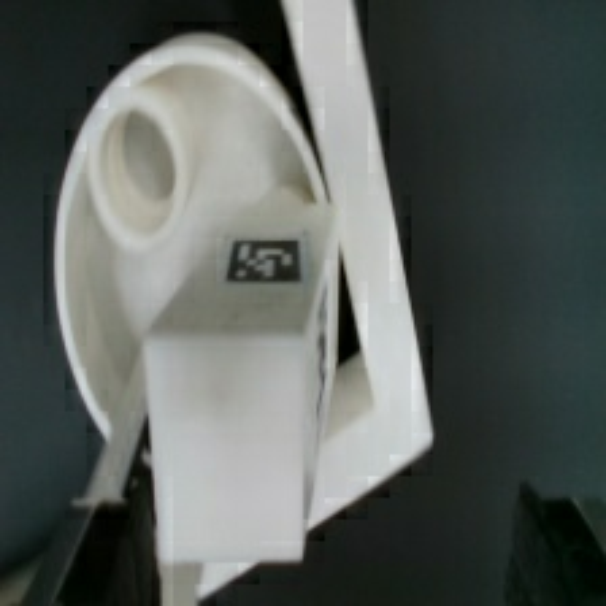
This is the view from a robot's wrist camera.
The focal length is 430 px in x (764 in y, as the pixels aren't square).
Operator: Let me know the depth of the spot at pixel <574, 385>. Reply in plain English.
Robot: The spot at pixel <574, 385> appears at a camera distance of 21.4 cm.
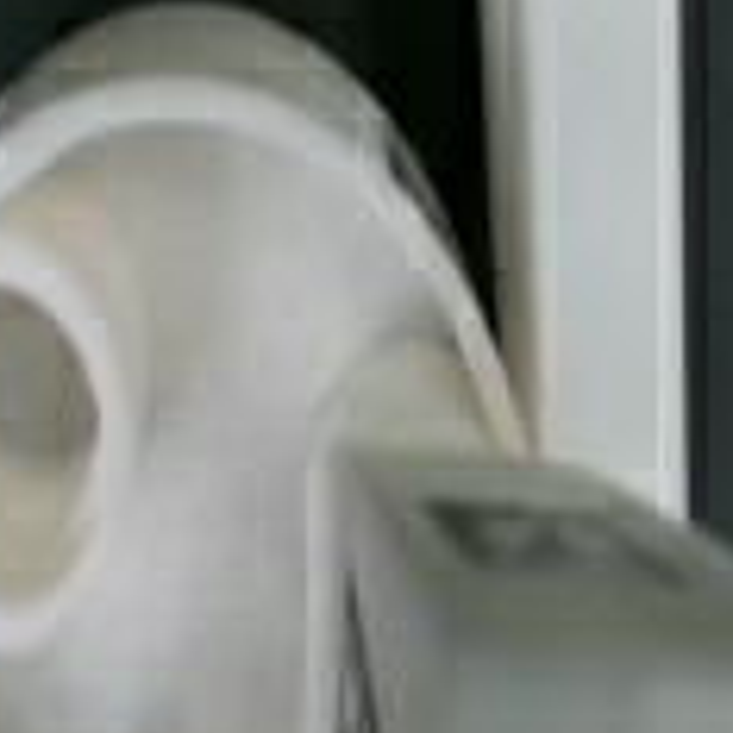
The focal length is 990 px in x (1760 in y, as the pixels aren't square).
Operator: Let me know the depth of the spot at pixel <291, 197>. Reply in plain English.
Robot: The spot at pixel <291, 197> appears at a camera distance of 14.4 cm.
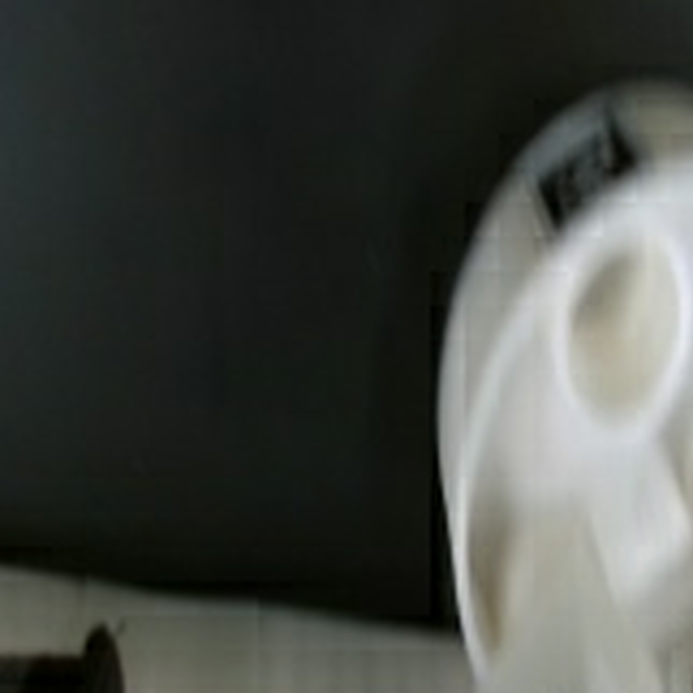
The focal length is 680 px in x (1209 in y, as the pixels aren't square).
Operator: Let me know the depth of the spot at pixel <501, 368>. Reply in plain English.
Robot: The spot at pixel <501, 368> appears at a camera distance of 15.7 cm.
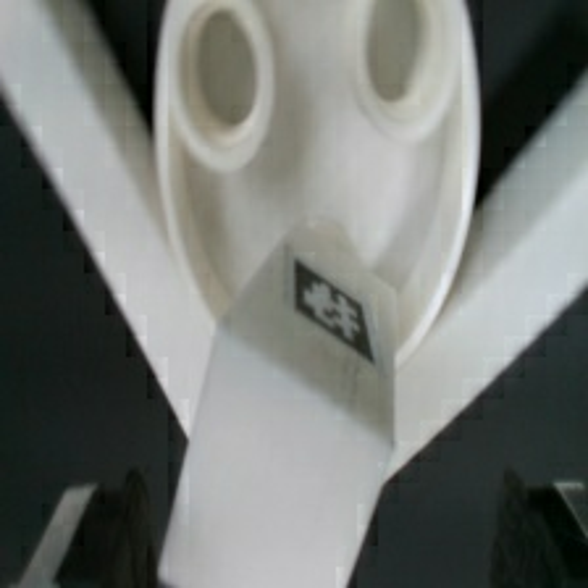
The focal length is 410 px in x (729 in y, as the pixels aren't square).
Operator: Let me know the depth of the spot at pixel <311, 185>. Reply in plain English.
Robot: The spot at pixel <311, 185> appears at a camera distance of 15.3 cm.
